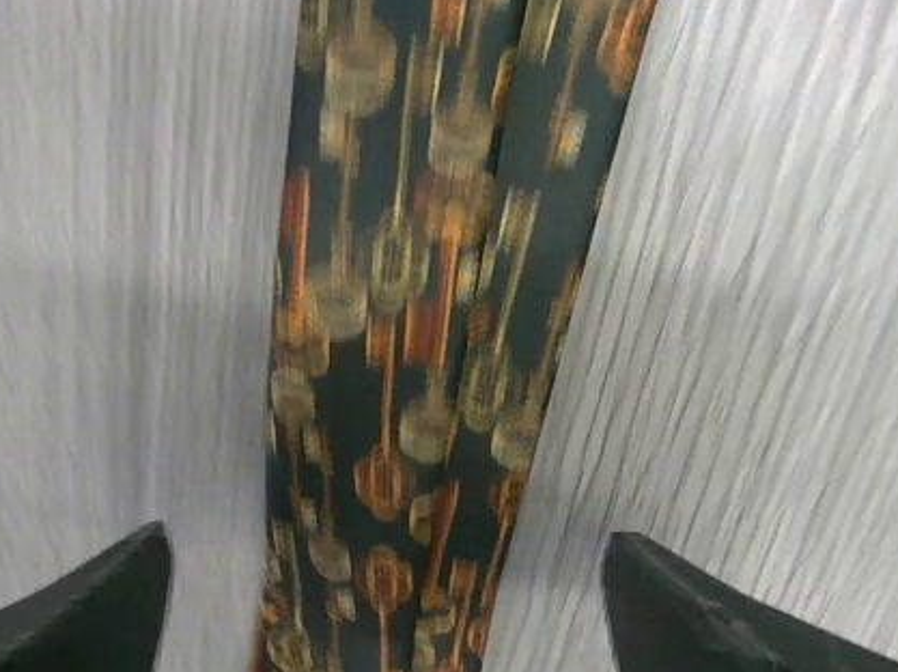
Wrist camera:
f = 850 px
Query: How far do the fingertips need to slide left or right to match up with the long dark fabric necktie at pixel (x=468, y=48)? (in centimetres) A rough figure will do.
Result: 1 centimetre right, roughly.
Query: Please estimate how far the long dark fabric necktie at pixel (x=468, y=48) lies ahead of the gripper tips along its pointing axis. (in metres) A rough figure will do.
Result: Approximately 0.04 metres.
